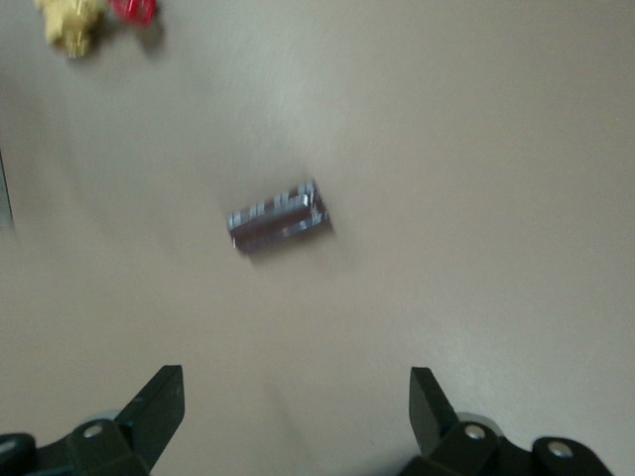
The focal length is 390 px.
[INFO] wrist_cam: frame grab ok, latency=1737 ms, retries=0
- What depth does the camera see pixel (430, 455) at? I need it in centimetres. No need to be exact.
- I'd estimate 9cm.
- What depth would a depth sensor at the camera report for pixel (287, 205)? I need it in centimetres. No need to be exact.
- Pixel (287, 205) sits about 24cm away.
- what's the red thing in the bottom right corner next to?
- it's top left, by a gold-coloured thing
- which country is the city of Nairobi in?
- Kenya
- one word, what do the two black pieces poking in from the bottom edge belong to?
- gripper
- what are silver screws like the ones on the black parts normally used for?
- fastening parts together
- Looking at this photo, what's the depth of the dark cylindrical capacitor seen at (279, 217)? I need it in centimetres. No need to be exact.
- It's roughly 24cm from the lens.
- Compute the norm of the vector from the dark cylindrical capacitor seen at (279, 217) to pixel (516, 335). I need it in centimetres. No need to be exact.
- Somewhere around 18cm.
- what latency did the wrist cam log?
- 1737 ms
